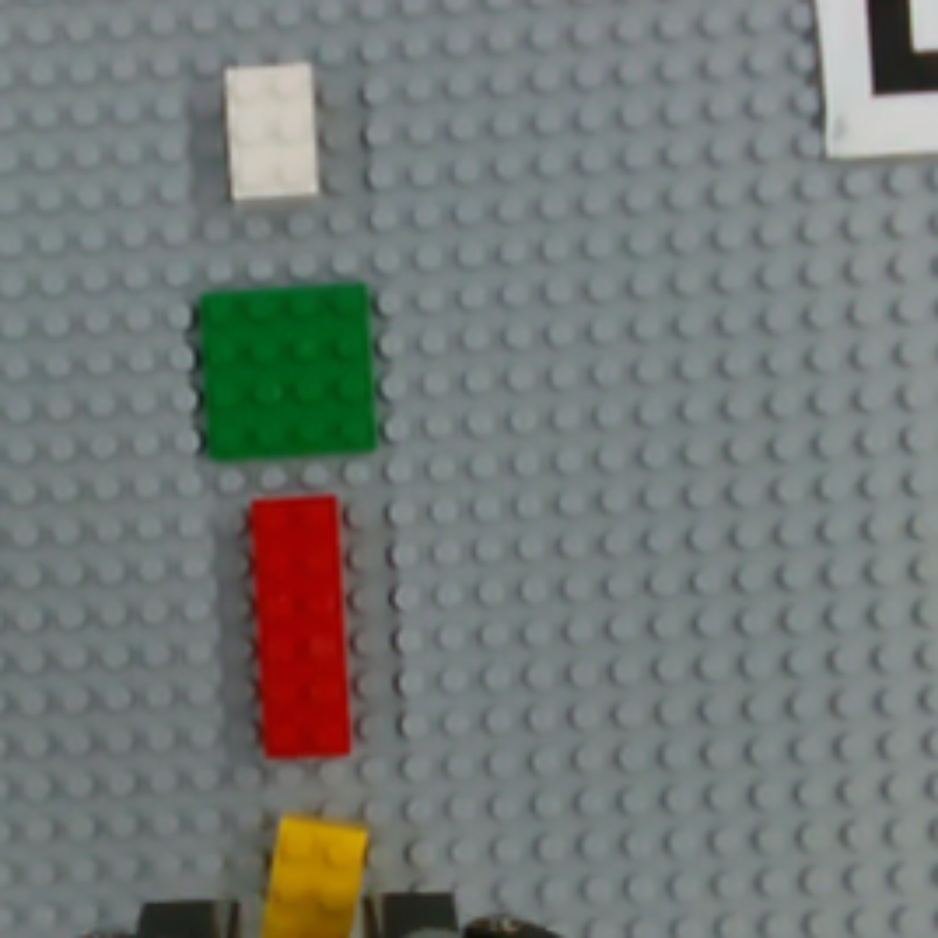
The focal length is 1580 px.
[INFO] true width of the square green block at (288,334): 0.031 m.
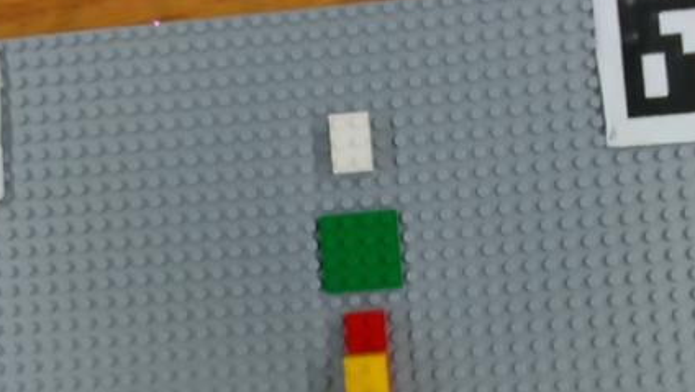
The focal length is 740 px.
[INFO] true width of the green brick at (361,258): 0.031 m.
